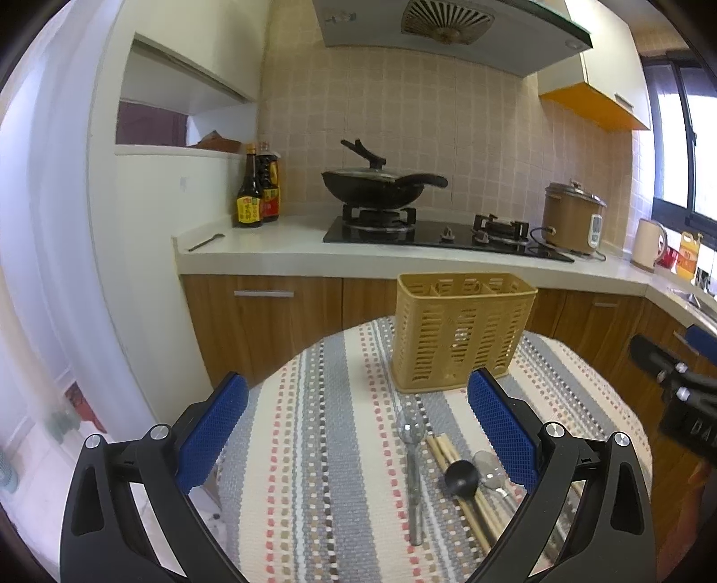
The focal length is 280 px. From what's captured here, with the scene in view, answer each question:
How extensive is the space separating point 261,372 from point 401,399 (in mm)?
477

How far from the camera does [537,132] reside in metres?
0.897

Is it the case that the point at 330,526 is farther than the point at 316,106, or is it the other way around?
the point at 316,106

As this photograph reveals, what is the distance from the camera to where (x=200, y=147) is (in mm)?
754

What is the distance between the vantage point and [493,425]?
84 millimetres

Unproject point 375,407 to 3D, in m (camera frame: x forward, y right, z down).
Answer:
(0.330, 0.021, 0.139)

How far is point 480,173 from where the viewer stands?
39.43 inches

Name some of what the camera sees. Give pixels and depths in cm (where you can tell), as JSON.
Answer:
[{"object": "white wall", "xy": [67, 268]}, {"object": "tan slotted utensil basket", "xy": [461, 329], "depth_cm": 31.3}, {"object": "kitchen counter", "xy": [287, 244], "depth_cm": 60.6}, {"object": "hob", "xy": [424, 234]}, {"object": "rice cooker", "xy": [572, 218], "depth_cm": 75.7}, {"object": "black spoon", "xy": [461, 477], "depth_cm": 21.1}]

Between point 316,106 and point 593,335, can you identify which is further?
point 316,106

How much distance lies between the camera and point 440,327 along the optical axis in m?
0.308

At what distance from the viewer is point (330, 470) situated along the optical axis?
0.246 meters

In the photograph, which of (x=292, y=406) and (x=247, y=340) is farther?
(x=247, y=340)

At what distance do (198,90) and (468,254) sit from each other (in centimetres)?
96.7

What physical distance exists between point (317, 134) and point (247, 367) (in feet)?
2.905

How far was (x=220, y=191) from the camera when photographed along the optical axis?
2.400ft

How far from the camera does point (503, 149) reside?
95.0 cm

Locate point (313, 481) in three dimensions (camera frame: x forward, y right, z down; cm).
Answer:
(23.3, -4.6, 18.7)

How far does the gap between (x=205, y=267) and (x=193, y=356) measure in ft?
0.825
